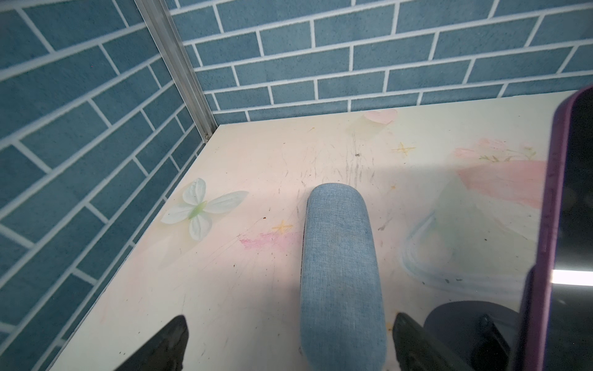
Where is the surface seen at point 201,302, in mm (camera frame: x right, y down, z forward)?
(-83, 88, 198)

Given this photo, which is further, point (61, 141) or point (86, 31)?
point (86, 31)

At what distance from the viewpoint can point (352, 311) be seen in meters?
0.14

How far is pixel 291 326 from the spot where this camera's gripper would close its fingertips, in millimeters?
88

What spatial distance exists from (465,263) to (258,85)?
16.33 inches

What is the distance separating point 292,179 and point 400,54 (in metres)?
0.27

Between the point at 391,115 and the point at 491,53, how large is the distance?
16.2 centimetres

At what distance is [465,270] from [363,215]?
0.295ft

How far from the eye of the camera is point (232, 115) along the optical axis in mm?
469

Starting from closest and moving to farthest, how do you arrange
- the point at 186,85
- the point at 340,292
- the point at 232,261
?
the point at 340,292 < the point at 232,261 < the point at 186,85

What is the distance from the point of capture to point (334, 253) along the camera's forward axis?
16.8cm

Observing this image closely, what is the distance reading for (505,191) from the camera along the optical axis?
0.22m

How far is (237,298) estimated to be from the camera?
19.4 cm

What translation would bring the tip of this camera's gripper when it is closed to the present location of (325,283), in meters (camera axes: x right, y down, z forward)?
(0.028, 0.004, 0.058)

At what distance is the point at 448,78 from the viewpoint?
350 millimetres

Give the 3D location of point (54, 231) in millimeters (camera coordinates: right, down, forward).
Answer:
(-263, 29, 233)

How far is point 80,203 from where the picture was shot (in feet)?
0.84

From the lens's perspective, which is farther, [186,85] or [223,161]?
[186,85]

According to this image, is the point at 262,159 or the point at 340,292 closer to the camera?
the point at 340,292

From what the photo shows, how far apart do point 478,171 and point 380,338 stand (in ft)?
0.73

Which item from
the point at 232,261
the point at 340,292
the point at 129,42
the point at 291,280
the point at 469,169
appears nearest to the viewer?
the point at 340,292

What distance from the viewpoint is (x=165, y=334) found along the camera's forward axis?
7.9 cm

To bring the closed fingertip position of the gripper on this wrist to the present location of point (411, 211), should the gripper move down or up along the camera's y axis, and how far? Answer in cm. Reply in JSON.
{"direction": "up", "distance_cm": 4.2}

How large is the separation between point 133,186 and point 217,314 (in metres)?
0.25

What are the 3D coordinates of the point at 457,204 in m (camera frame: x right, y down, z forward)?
(0.177, 0.001, 0.216)

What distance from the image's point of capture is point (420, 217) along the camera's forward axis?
0.701ft

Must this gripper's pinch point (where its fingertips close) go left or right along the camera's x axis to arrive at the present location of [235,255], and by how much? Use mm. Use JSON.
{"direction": "left", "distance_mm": 56}
